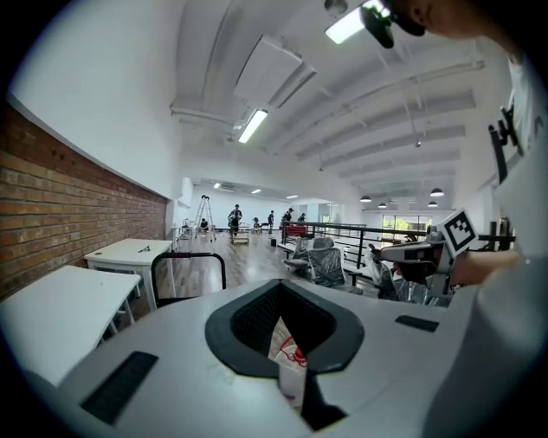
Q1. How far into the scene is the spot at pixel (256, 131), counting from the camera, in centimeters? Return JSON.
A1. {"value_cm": 318}

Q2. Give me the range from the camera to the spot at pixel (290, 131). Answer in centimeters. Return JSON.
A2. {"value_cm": 309}

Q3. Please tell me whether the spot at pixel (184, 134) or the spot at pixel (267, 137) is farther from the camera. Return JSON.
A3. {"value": "spot at pixel (267, 137)"}

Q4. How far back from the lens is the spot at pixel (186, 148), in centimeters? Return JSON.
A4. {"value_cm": 302}

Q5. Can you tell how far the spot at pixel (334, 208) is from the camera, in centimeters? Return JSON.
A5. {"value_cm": 519}

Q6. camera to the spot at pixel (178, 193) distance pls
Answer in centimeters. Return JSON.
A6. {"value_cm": 302}

